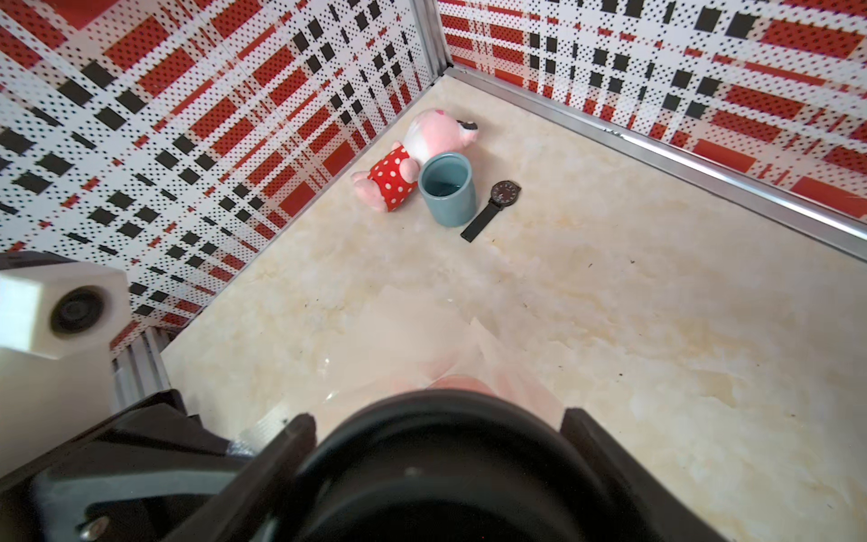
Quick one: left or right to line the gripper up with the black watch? Right.
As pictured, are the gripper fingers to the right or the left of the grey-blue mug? Left.
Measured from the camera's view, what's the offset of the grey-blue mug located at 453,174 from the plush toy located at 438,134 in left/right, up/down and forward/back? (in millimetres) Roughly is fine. Right by 22 mm / down by 51 mm / forward by 8 mm.
